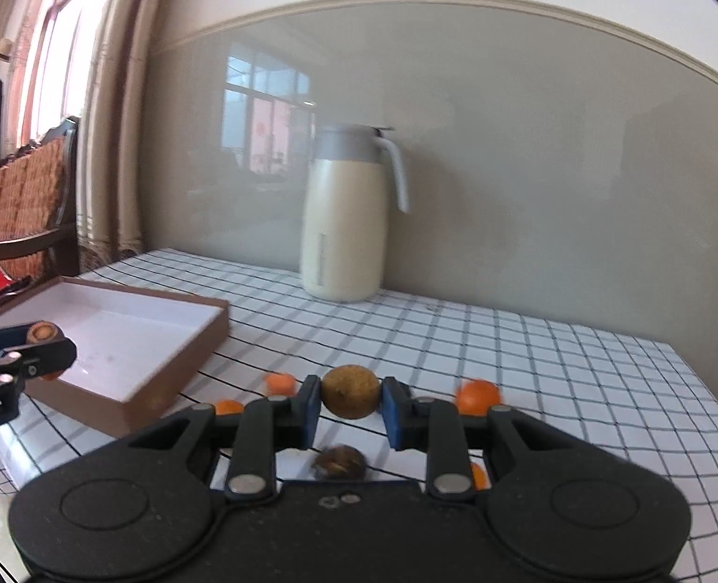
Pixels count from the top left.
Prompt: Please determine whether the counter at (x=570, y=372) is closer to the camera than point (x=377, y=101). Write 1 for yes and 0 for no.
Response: 1

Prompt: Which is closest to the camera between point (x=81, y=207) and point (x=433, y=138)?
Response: point (x=433, y=138)

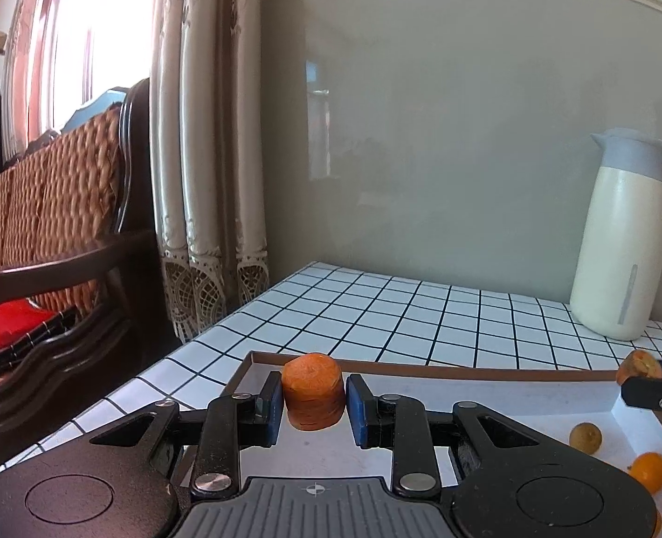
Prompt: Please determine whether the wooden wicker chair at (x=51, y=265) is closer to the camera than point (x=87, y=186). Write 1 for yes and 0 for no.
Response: 1

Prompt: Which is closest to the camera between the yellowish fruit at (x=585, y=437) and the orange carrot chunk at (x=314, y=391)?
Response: the orange carrot chunk

